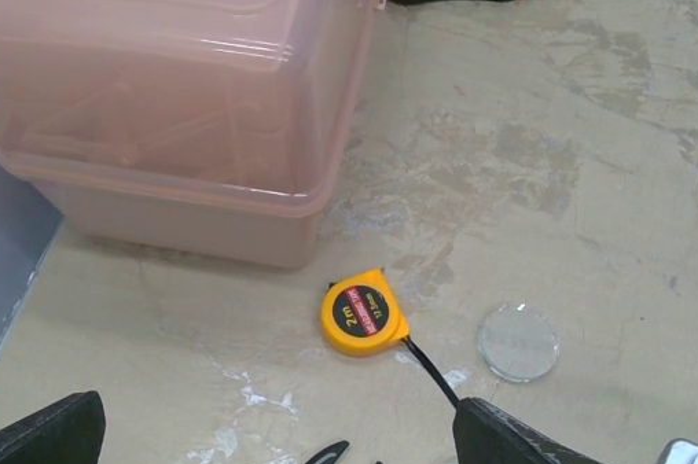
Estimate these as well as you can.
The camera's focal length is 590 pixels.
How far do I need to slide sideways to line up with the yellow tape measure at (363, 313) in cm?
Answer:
4.8 centimeters right
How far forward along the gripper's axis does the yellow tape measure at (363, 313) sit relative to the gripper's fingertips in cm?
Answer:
about 20.1 centimeters
